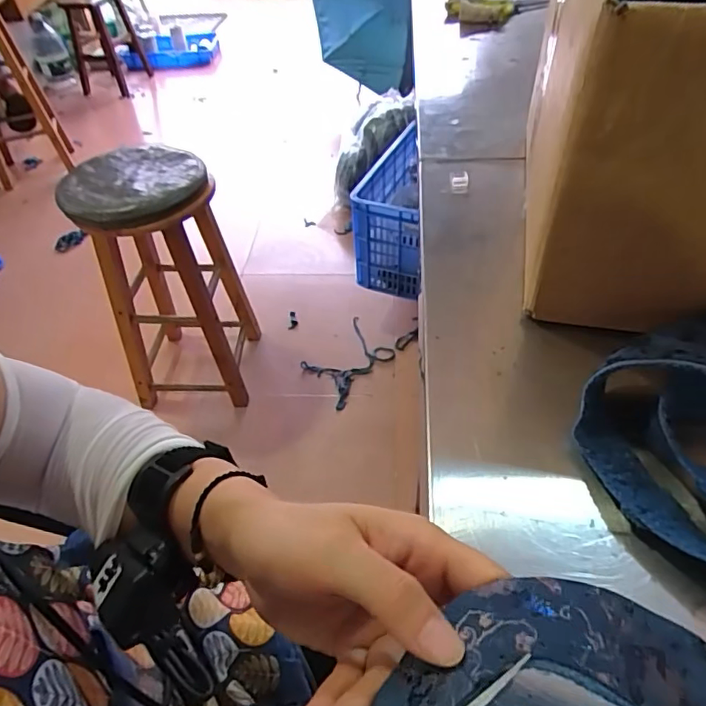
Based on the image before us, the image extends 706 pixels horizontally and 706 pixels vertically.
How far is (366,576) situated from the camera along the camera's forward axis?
0.19 meters

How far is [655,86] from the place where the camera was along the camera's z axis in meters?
0.26

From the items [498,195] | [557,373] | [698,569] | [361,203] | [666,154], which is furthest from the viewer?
[361,203]

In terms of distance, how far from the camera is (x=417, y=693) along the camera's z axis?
0.17 meters

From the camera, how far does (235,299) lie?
1.48 meters

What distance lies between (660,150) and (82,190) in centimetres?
106.6

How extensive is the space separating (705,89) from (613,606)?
0.24m

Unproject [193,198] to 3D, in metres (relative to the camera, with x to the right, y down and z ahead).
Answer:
(-0.318, -0.308, 1.054)

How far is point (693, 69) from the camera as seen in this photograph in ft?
0.83

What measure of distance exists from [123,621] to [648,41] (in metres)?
0.38

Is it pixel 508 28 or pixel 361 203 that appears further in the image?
pixel 361 203

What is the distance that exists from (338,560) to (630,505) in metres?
0.17

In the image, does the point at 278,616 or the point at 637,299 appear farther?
the point at 637,299

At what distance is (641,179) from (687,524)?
19.1 centimetres

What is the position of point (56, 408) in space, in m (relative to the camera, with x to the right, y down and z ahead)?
(-0.187, 0.035, 0.334)

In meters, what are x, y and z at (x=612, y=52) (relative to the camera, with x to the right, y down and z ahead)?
(0.129, -0.150, 0.263)

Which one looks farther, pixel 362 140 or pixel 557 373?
pixel 362 140

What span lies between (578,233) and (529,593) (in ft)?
0.78

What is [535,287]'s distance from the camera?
0.38 m

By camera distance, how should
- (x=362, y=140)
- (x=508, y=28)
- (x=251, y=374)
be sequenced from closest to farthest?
(x=508, y=28) → (x=251, y=374) → (x=362, y=140)

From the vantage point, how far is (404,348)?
154.4 centimetres

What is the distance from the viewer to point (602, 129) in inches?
11.36

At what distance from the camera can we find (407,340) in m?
1.56
